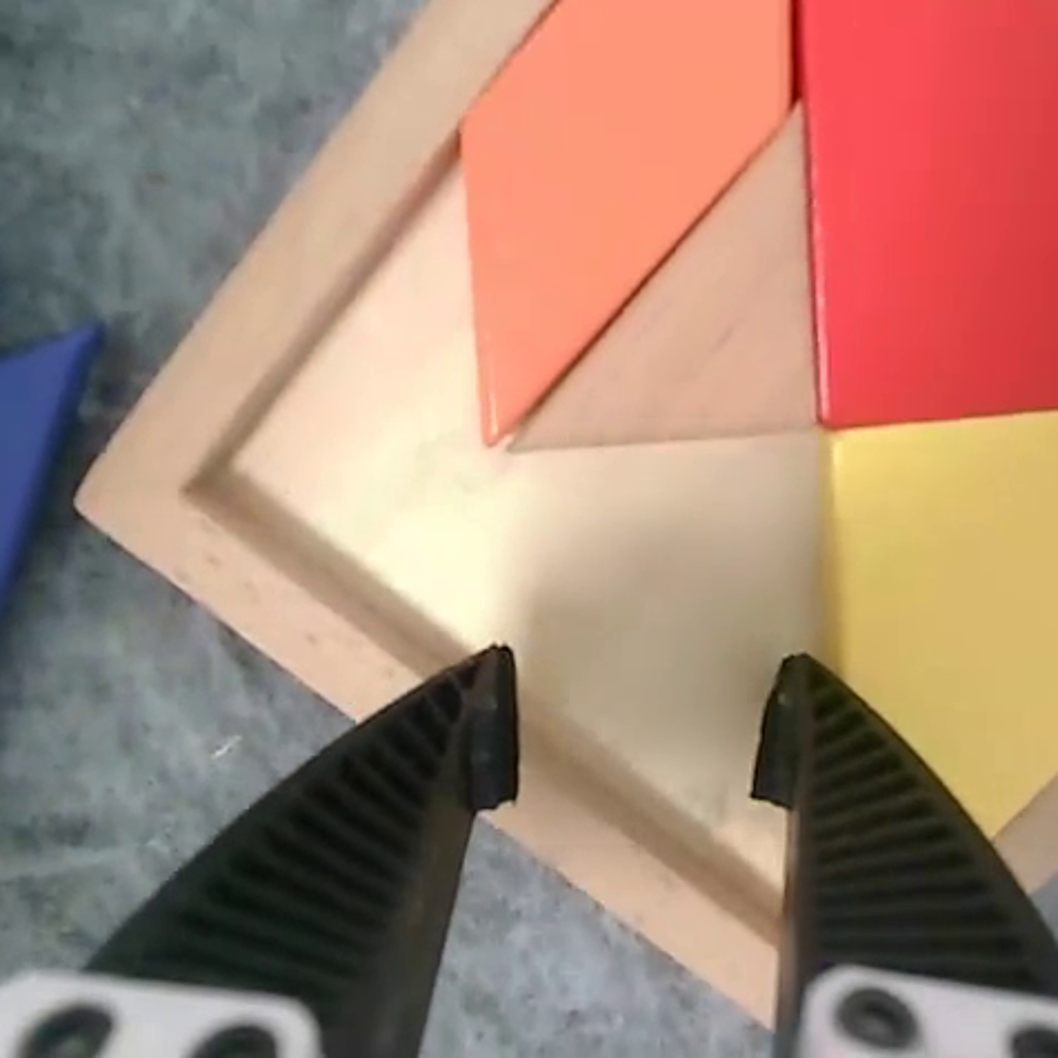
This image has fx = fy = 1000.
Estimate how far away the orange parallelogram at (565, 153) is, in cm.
11.0
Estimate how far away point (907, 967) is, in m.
0.079
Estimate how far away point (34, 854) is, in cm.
13.8
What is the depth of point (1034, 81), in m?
0.113
